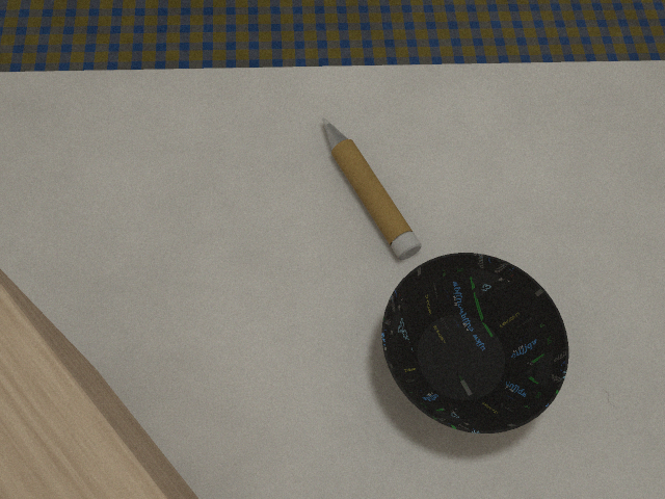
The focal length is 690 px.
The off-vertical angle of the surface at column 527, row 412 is 28°.
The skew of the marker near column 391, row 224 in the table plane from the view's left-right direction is 61°.
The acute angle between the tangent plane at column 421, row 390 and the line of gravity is 37°.
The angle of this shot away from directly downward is 25°.
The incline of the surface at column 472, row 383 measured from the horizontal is 0°.
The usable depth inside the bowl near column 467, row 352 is 3.3 cm.
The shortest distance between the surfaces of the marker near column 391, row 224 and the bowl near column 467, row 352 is 2.8 cm.
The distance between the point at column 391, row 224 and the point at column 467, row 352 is 8.6 cm.
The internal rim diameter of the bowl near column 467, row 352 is 9.4 cm.
